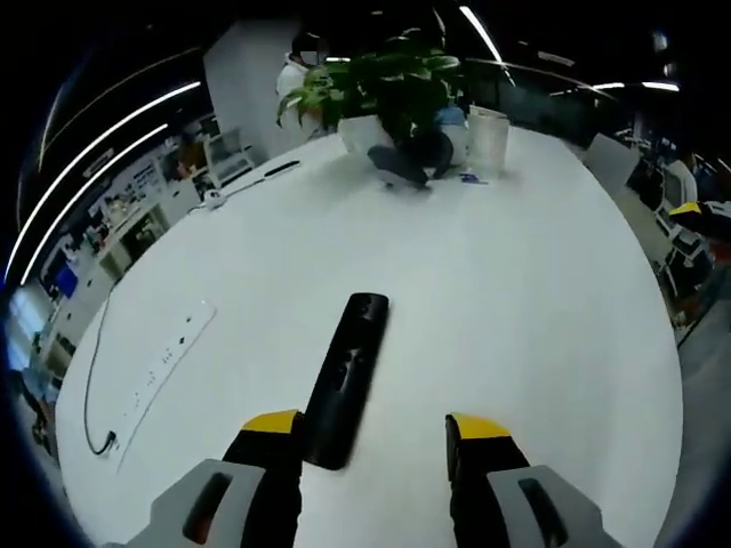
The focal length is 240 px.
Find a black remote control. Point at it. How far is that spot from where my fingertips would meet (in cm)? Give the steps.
Where the fingertips would meet: at (373, 386), depth ~ 12.4 cm
Black remote control: at (345, 376), depth ~ 17.3 cm
Forward = object depth - fingertip depth = 17.3 - 12.4 = 4.9 cm
Right of the fingertips ~ -2.2 cm
Down from the fingertips ~ 1.1 cm
Straight-line distance = sqrt(forward**2 + right**2 + down**2) = sqrt(4.9**2 + (-2.2)**2 + 1.1**2) = 5.5 cm
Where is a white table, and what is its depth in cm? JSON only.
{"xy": [537, 320], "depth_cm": 19.1}
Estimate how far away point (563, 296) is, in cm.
20.2
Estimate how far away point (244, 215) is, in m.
0.44
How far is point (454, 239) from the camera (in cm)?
28.1
